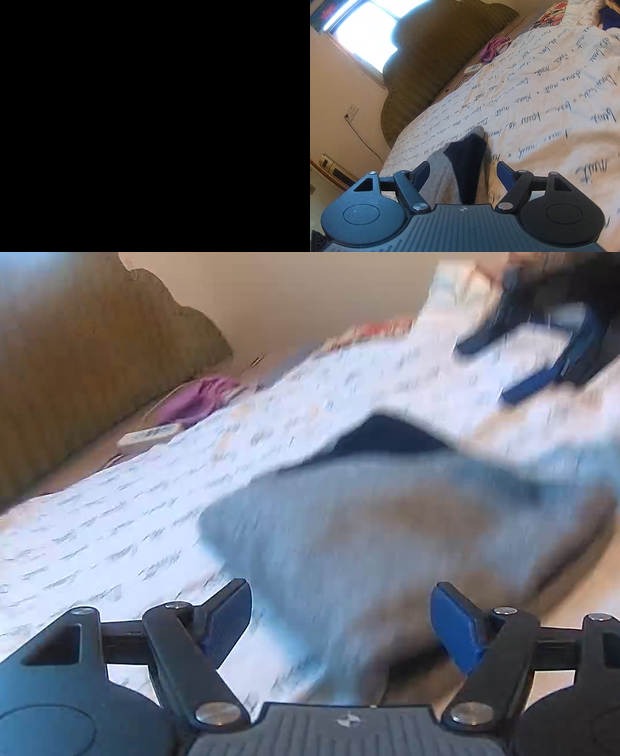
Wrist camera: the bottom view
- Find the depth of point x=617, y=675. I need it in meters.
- Roughly 0.060 m
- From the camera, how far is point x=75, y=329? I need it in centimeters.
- Roughly 121.0 cm
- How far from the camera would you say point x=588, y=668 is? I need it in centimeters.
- Roughly 6.5 cm
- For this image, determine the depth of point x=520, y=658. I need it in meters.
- Roughly 0.075 m
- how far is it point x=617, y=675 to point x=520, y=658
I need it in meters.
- Roughly 0.021 m
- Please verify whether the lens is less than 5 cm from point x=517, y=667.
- No
